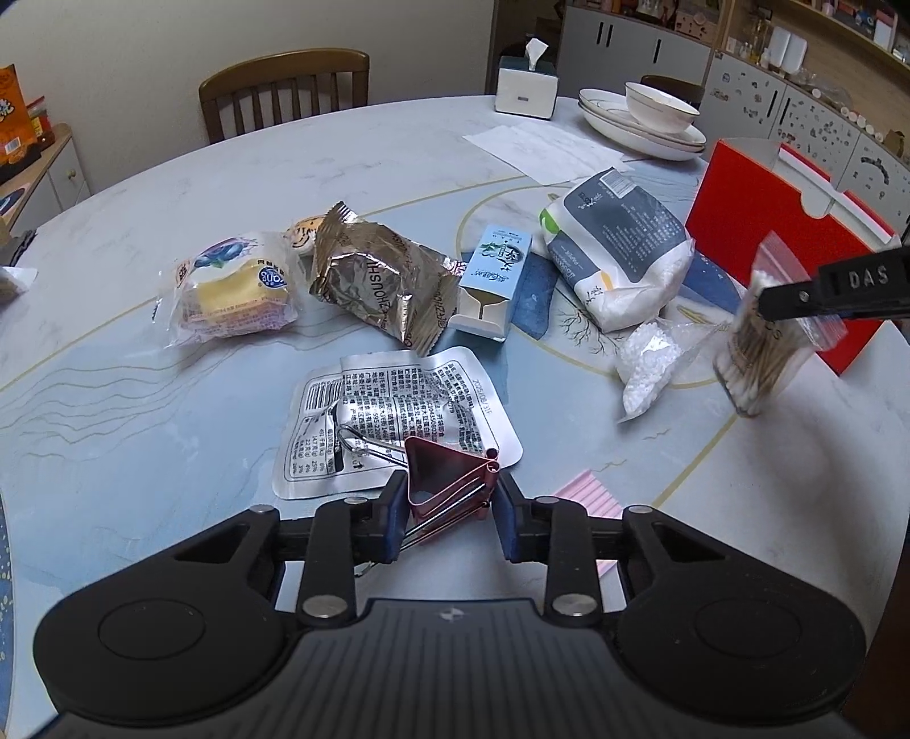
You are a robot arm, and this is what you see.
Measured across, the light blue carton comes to 3.1 centimeters.
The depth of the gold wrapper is 21.5 centimeters.
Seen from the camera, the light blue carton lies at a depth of 22.8 centimeters.
